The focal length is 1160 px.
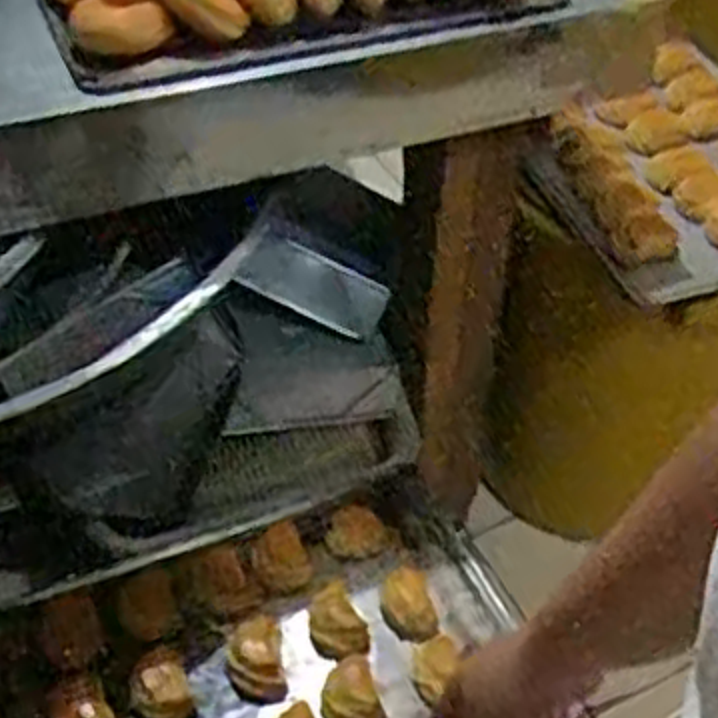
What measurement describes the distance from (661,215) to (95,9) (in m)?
0.629

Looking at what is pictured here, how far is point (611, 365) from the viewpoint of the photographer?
1.306 metres

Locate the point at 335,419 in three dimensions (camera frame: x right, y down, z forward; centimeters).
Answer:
(-2.8, 7.0, 137.1)

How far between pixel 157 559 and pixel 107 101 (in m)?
0.471

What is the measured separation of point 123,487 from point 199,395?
0.441ft

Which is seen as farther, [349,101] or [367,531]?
[367,531]

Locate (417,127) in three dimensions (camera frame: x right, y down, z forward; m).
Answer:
(0.054, -0.217, 1.071)

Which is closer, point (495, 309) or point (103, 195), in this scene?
point (103, 195)

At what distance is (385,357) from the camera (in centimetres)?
136.9

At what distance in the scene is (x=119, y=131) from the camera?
3.094 ft

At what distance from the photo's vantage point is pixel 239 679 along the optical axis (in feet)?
3.467

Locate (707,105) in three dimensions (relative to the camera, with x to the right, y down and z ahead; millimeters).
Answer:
(418, -305, 1359)

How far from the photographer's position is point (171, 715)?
1.036m

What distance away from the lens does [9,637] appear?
1062 millimetres

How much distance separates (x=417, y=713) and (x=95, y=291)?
1.572ft

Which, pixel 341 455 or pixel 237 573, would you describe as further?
pixel 341 455

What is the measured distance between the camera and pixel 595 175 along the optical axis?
49.43 inches

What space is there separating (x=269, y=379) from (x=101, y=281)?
26.9 centimetres

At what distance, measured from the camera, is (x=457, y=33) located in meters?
1.023

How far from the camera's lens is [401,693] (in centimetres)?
104.3

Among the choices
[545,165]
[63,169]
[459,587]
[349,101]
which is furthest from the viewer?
[545,165]

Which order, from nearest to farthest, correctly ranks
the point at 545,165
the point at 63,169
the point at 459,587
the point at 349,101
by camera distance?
the point at 63,169, the point at 349,101, the point at 459,587, the point at 545,165

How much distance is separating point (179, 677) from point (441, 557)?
0.937ft
